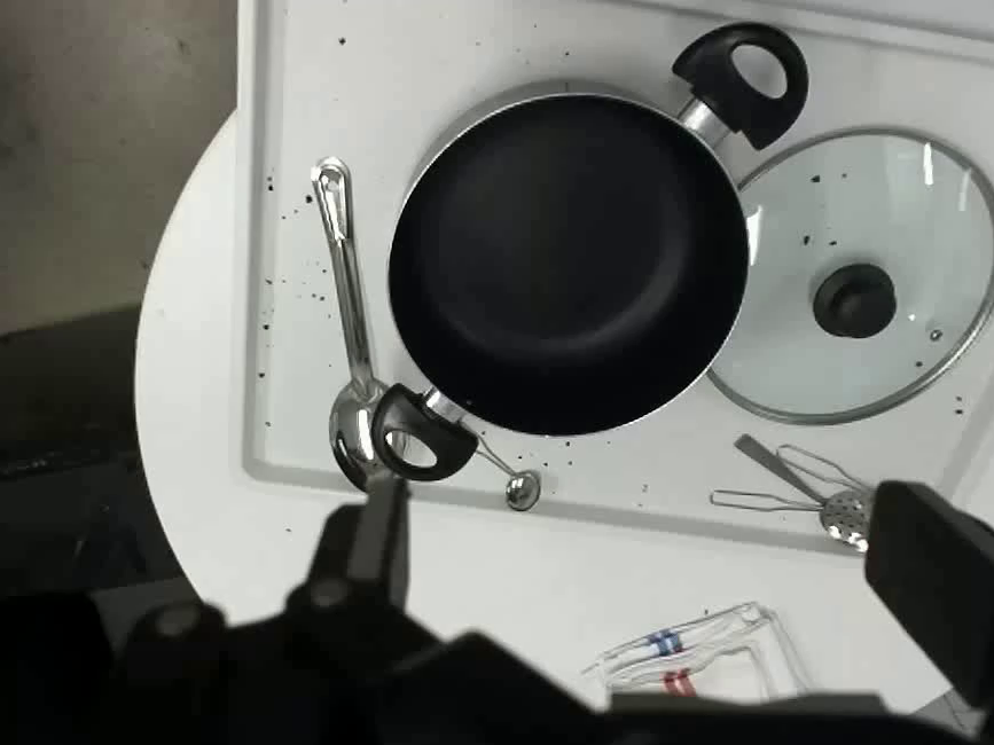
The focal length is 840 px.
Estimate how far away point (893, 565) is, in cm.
15.0
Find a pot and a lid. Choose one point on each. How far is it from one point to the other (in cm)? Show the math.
Pot: pixel (570, 250), depth ≈ 67.9 cm
Lid: pixel (875, 221), depth ≈ 65.8 cm
Difference across the image ≈ 23.7 cm
Depth difference = 67.9 − 65.8 = 2.1 cm
Total distance = √(difference across the image² + depth difference²) = √(23.7² + 2.1²) = 23.8 cm
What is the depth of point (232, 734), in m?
0.11
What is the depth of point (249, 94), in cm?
61.9
